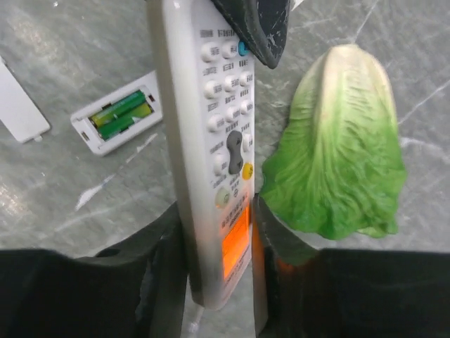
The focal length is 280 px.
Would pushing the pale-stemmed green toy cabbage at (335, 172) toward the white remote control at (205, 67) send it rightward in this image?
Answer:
No
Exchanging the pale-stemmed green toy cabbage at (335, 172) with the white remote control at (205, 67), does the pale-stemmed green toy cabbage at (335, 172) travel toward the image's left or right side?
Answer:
Left
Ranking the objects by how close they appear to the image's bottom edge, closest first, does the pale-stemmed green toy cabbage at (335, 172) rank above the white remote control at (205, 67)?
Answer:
Yes
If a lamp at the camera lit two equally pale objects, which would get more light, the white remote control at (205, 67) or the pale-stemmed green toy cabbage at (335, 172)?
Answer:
The white remote control
